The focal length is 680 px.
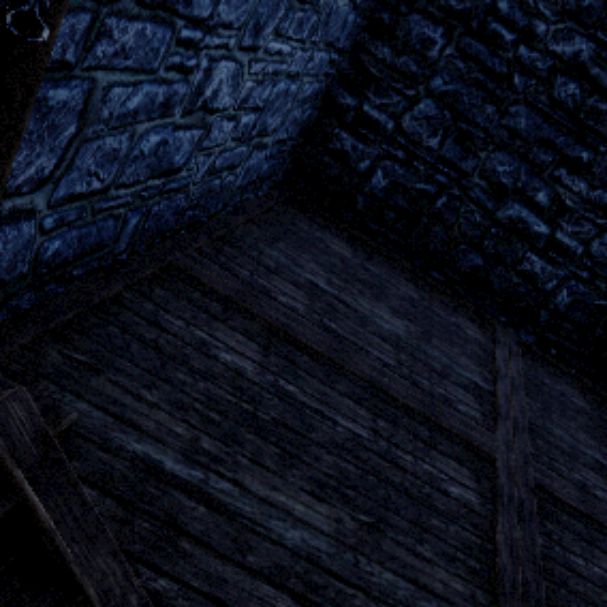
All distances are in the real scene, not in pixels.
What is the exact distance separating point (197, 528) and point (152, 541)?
8.5 inches

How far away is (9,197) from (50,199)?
33cm

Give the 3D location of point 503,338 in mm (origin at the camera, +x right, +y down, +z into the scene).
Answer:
(2191, 392, 7212)

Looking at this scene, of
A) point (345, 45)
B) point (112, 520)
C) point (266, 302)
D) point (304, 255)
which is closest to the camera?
point (112, 520)

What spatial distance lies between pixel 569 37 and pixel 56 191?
5.89 metres

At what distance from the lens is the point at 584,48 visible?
7.22m

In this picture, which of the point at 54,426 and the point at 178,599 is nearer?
the point at 54,426

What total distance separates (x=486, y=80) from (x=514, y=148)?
781mm

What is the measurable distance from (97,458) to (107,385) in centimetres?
53

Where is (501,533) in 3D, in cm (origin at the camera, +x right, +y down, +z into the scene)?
(120, 141, 391)

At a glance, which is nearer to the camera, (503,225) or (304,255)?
(304,255)

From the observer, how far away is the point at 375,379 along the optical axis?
192 inches

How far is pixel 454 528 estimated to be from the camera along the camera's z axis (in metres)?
3.79

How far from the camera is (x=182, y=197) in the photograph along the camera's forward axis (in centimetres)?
531

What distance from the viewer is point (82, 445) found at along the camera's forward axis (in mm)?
3104

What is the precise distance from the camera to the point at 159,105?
4069mm

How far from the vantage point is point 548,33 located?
7270mm

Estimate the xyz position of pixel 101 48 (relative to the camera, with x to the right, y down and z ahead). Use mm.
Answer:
(-805, -1047, 3228)

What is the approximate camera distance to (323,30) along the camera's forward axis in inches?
247

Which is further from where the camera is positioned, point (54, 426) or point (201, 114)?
point (201, 114)

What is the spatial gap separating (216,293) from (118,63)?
1.83 metres

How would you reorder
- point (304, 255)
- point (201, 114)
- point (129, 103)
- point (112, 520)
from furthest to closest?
1. point (304, 255)
2. point (201, 114)
3. point (129, 103)
4. point (112, 520)

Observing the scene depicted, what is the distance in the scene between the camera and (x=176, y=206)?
17.3 ft
